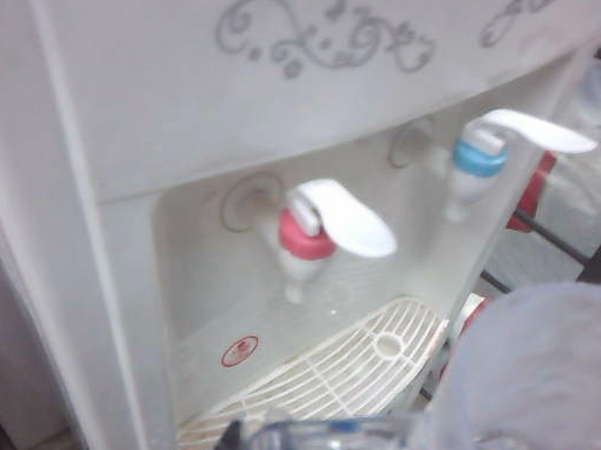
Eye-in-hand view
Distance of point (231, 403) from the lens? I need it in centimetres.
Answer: Point (231, 403) sits about 35.3 centimetres away.
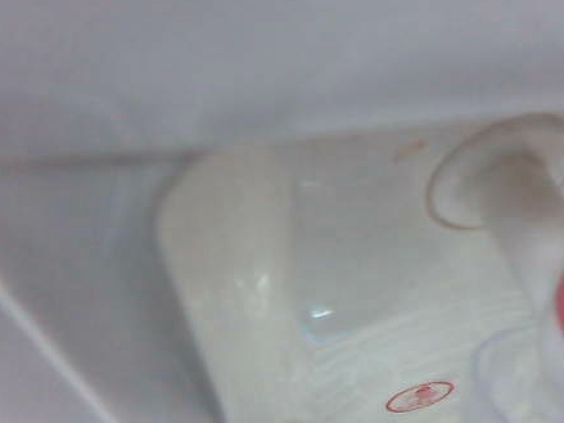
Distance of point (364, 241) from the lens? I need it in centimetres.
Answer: Point (364, 241) sits about 13.7 centimetres away.
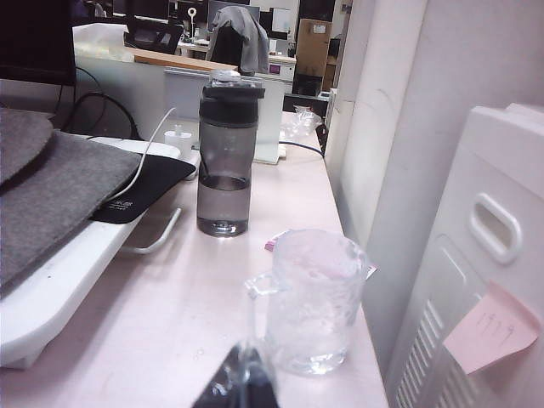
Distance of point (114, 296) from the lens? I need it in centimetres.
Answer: Point (114, 296) sits about 38.1 centimetres away.
